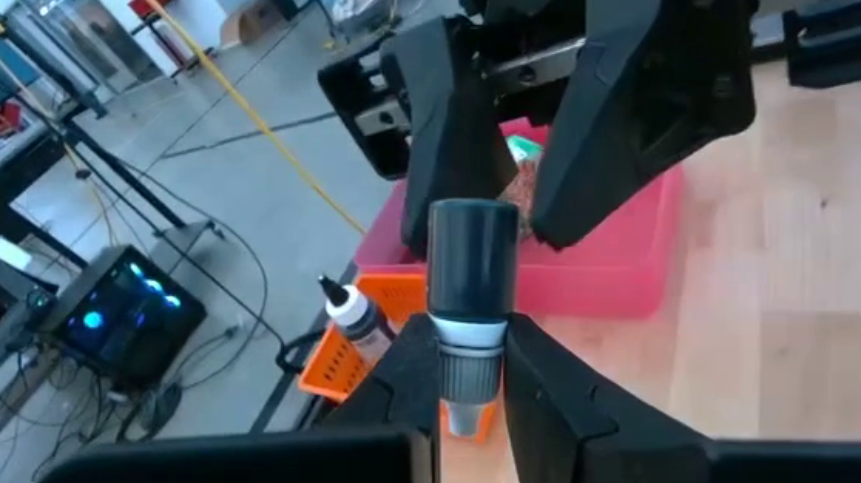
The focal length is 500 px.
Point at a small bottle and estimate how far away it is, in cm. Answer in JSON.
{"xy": [354, 310], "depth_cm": 35.6}
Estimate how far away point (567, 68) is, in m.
0.154
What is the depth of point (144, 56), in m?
5.964
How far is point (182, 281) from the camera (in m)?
2.692
